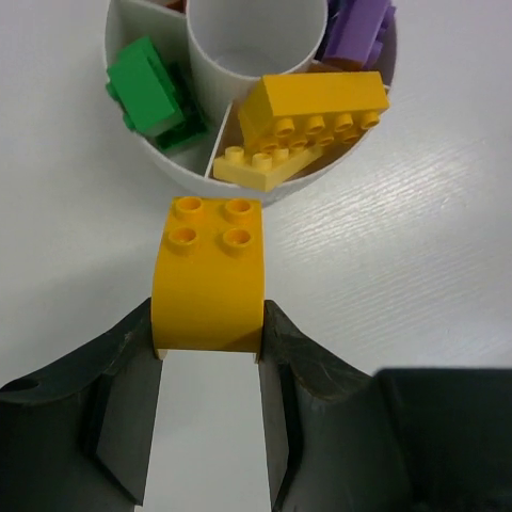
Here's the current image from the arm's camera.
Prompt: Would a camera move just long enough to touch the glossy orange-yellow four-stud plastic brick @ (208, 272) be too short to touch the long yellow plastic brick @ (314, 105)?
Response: Yes.

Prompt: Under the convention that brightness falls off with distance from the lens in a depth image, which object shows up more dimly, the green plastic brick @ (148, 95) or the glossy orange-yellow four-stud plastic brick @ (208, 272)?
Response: The green plastic brick.

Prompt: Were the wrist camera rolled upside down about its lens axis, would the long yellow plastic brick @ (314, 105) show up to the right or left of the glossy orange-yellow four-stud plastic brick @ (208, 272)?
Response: Left.

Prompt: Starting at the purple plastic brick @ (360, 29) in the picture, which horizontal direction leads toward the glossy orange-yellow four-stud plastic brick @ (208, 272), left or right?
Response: Left.

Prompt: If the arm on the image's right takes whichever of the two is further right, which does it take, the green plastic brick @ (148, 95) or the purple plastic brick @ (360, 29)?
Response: The purple plastic brick.

